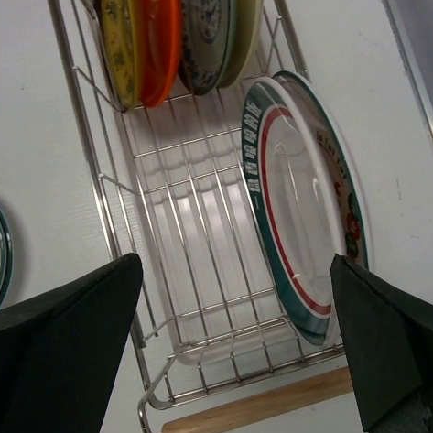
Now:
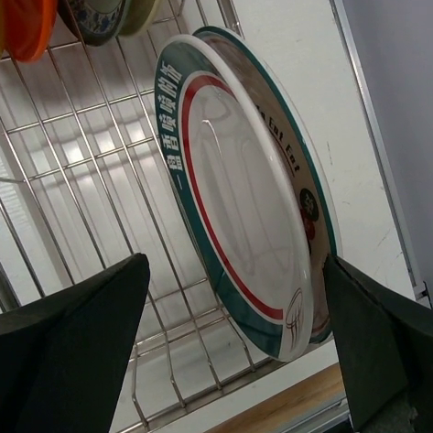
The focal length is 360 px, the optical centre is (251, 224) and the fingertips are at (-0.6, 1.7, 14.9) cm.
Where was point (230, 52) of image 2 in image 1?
[296, 90]
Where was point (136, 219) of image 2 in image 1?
[219, 234]
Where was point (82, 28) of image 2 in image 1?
[194, 84]
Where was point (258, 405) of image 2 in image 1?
[300, 382]
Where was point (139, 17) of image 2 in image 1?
[234, 73]
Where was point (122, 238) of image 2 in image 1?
[207, 250]
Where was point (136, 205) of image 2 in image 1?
[221, 223]
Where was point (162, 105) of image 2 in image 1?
[246, 137]
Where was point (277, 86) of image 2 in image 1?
[325, 110]
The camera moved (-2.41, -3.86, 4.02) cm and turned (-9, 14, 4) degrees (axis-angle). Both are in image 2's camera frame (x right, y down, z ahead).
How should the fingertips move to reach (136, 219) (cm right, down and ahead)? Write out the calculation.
Match in image 1: (219, 234)
Lens distortion: small
Without the rotation = (219, 234) rotated by (9, -14, -4) degrees = (125, 182)
Shift in y = 182 − 219 = -37 px
Pixels from centre = 182 − 224 = -42 px
Depth = (focal length × move down − pixels from centre × move ahead) / shift = (360 × (-3.86) − (-42) × 4.02) / (-37) = (-1389.6 − (-168.84)) / (-37) = -1220.76 / (-37) = 33.0 cm
Right of the camera = (x − centre x) × depth / focal length = (136 − 251) × 33.0 / 360 = -10.5 cm
Down from the camera = (y − centre y) × depth / focal length = (219 − 224) × 33.0 / 360 = -0.5 cm
Offset = (right, down, depth) − fingertips = (-10.5, -0.5, 33.0) − (-0.6, 1.7, 14.9) = (-9.9, -2.2, 18.1) cm
Between the fingers? no
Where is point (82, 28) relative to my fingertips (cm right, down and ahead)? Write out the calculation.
Match in image 1: (194, 84)
Lens distortion: small
Without the rotation = (194, 84) rotated by (9, -14, -4) degrees = (75, 8)
Shift in y = 8 − 28 = -20 px
Pixels from centre = 8 − 224 = -216 px
Depth = (focal length × move down − pixels from centre × move ahead) / shift = (360 × (-3.86) − (-216) × 4.02) / (-20) = (-1389.6 − (-868.32)) / (-20) = -521.28 / (-20) = 26.1 cm
Right of the camera ≈ -12.4 cm
Down from the camera ≈ -14.4 cm
Offset = (right, down, depth) − fingertips = (-12.4, -14.4, 26.1) − (-0.6, 1.7, 14.9) = (-11.8, -16.1, 11.2) cm
Between the fingers? no
